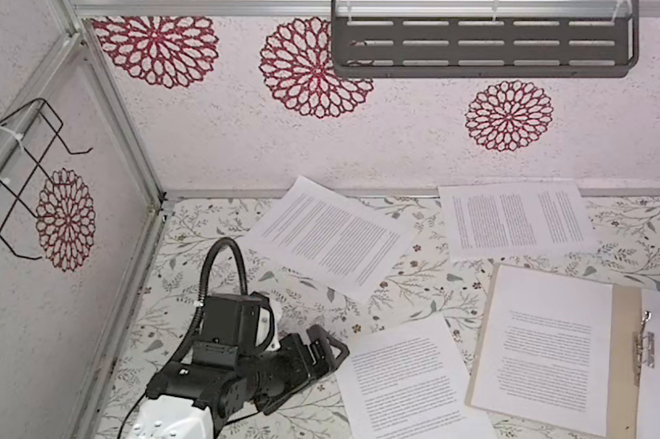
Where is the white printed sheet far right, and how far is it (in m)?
(481, 220), 1.191 m
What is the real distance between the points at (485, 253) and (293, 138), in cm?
44.4
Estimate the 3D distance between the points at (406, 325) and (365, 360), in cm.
9.8
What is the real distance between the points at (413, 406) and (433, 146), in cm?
53.6
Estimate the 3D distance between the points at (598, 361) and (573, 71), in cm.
47.8
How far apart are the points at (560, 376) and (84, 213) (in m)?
0.858
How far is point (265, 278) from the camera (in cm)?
110.3
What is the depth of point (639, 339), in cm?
99.5
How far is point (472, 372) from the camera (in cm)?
97.7
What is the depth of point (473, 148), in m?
1.210
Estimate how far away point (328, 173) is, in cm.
124.4
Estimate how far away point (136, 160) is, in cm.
117.8
